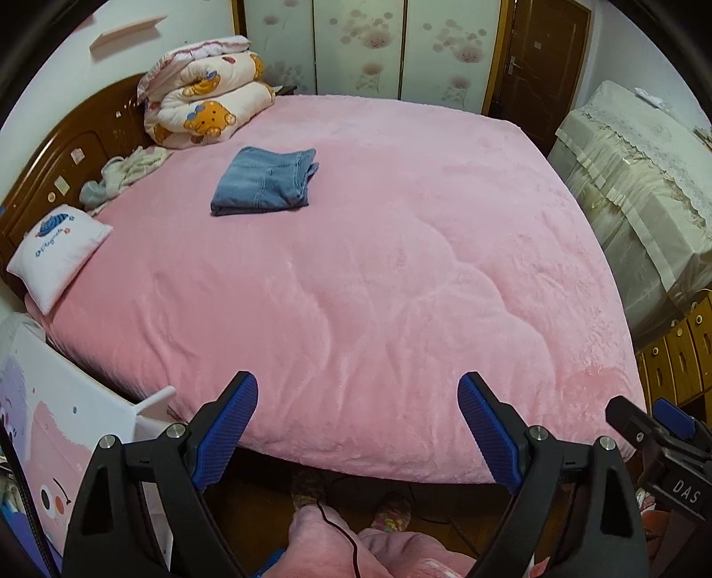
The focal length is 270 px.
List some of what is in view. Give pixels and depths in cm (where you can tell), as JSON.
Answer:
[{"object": "small white pillow", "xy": [58, 254]}, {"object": "pink bed", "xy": [400, 285], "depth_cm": 51.7}, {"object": "lace-covered cabinet", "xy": [641, 187]}, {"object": "crumpled pale garment", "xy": [124, 174]}, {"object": "rolled bear-print quilt", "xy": [204, 96], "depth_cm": 83.6}]

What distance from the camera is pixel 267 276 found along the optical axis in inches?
20.66

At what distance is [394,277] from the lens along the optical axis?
527mm

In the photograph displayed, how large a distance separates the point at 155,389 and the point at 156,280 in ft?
0.875

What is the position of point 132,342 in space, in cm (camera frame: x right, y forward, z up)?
(-46.3, 42.7, -8.5)

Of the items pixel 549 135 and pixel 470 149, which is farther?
pixel 549 135

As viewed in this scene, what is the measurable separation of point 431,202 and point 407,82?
169.9 centimetres

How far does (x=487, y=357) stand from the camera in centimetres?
43.4

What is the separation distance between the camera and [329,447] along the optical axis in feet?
1.233

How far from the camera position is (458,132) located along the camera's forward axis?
3.250 ft

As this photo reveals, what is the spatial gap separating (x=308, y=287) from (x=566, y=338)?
0.543m

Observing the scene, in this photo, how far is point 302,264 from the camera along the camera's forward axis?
54.2 cm

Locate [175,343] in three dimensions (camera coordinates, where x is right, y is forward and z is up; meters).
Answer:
(-0.338, 0.434, -0.079)

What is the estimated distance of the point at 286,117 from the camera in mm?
1097

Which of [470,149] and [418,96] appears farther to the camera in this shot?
[418,96]

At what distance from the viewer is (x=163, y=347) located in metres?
0.426

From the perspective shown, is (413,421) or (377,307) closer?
(413,421)

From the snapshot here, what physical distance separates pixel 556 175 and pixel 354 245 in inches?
38.61
